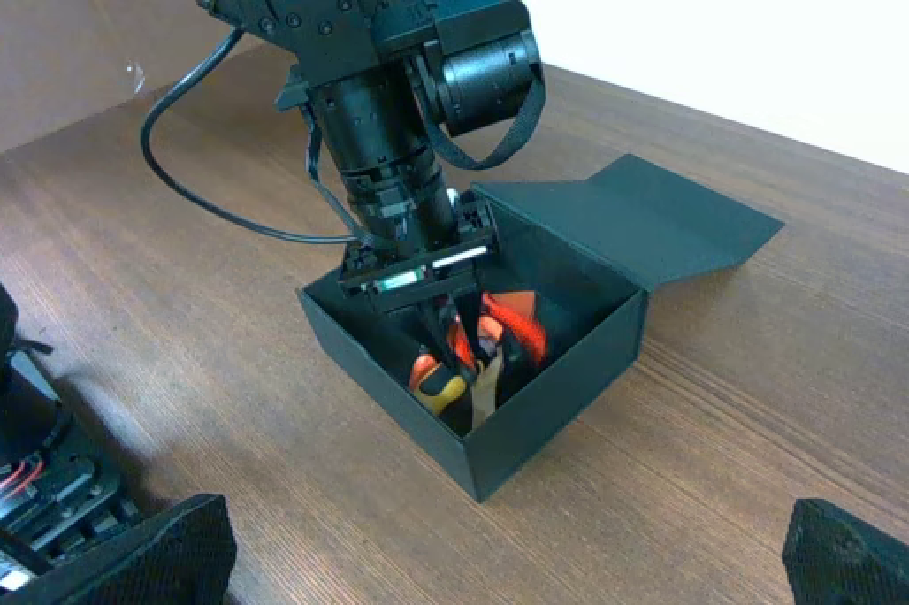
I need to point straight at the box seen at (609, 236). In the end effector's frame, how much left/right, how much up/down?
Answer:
Move 0.085m to the right and 0.073m down.
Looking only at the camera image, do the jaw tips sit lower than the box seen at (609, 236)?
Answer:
Yes.
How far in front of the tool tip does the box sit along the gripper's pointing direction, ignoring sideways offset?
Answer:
That'd be 0.413m.
